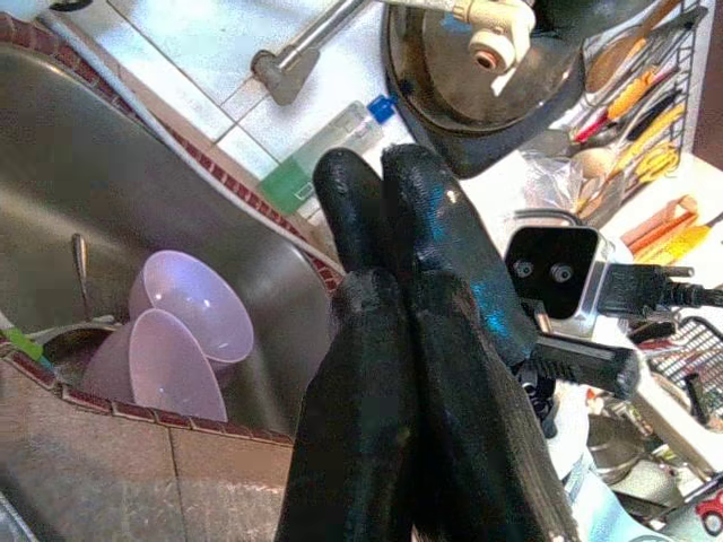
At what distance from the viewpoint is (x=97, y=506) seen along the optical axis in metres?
0.15

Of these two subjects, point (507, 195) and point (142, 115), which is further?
point (507, 195)

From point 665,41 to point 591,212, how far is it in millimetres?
308

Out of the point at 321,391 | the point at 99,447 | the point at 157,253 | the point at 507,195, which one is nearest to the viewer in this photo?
the point at 321,391

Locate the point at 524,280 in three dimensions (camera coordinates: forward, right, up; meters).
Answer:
(0.198, 0.070, -0.003)

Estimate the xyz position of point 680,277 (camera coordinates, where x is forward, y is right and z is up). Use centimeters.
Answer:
(17.7, 12.4, -0.1)

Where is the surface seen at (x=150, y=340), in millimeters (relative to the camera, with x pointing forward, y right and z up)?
(358, -169, -52)

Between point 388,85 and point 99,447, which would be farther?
point 388,85

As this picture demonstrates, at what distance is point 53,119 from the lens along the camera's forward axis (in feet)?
1.20

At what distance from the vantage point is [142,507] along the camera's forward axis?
0.16 meters

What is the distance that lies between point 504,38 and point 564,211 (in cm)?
44.2

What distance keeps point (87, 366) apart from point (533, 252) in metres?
0.34

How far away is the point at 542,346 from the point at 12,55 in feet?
1.25

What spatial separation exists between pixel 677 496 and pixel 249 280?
84.2 centimetres

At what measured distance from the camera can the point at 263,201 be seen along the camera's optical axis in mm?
565

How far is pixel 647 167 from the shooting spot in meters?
0.89

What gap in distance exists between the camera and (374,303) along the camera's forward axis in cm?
7.8

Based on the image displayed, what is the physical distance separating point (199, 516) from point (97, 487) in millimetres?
43

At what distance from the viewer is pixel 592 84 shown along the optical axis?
646mm

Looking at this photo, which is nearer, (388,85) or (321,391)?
(321,391)

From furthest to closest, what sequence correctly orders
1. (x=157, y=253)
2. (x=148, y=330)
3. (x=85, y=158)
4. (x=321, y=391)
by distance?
(x=157, y=253) > (x=85, y=158) > (x=148, y=330) > (x=321, y=391)

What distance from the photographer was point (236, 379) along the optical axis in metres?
0.54

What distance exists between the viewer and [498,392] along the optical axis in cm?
6.1
